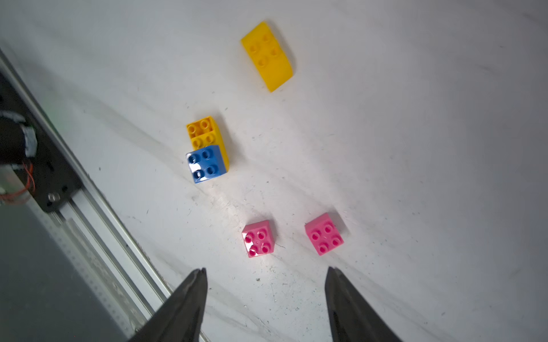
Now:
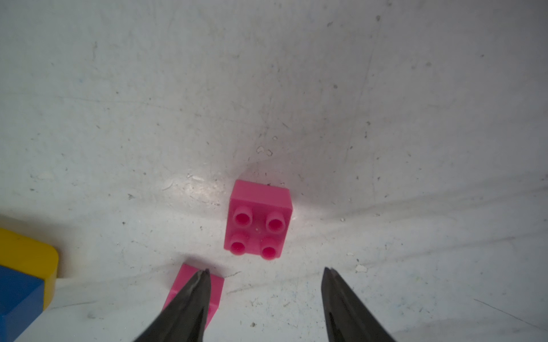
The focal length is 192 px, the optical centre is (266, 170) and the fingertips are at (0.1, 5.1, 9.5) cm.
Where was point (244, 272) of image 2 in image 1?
[285, 250]
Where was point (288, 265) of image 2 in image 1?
[306, 264]
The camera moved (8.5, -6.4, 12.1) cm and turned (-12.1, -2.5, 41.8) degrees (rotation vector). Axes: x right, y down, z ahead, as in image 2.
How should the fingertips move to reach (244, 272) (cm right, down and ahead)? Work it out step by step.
Same point in image 1: (285, 250)
Lens distortion: small
Without the rotation = (285, 250) rotated by (12.1, 2.5, -41.8) degrees = (325, 176)
Disparity in y = 176 - 272 = -96 px
Pixels from centre = 176 - 170 = 6 px
Depth = (focal length · move down - pixels from centre · move ahead) / disparity = (192 · (-6.4) - 6 · 12.1) / (-96) = (-1228.8 - 72.6) / (-96) = -1301.4 / (-96) = 13.6 cm
Right of the camera ≈ -1.5 cm
Down from the camera ≈ 6.6 cm
From the fingertips = (right, down, depth) - fingertips = (-1.5, 6.6, 13.6) - (0.1, 5.1, 9.5) = (-1.6, 1.5, 4.1) cm
Would the fingertips close on that exact spot? no
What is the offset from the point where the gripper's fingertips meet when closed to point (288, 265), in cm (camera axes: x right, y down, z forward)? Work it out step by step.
Same point in image 1: (306, 264)
Lens distortion: small
Without the rotation = (306, 264) rotated by (12.1, 2.5, -41.8) degrees = (349, 172)
Disparity in y = 172 - 265 = -93 px
Pixels from centre = 172 - 170 = 2 px
Depth = (focal length · move down - pixels from centre · move ahead) / disparity = (192 · (-6.4) - 2 · 12.1) / (-93) = (-1228.8 - 24.2) / (-93) = -1253 / (-93) = 13.5 cm
Right of the camera ≈ 1.6 cm
Down from the camera ≈ 6.2 cm
From the fingertips = (right, down, depth) - fingertips = (1.6, 6.2, 13.5) - (0.1, 5.1, 9.5) = (1.5, 1.1, 4.0) cm
Would the fingertips close on that exact spot? no
